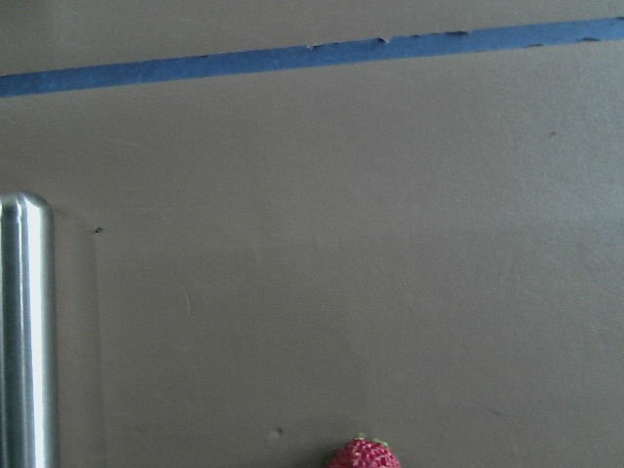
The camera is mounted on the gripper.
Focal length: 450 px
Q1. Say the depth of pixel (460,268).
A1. 7.5 in

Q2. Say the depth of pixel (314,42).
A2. 7.7 in

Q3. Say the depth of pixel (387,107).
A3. 7.6 in

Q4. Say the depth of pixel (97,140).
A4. 7.7 in

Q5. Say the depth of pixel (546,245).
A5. 7.5 in

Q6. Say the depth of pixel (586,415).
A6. 7.4 in

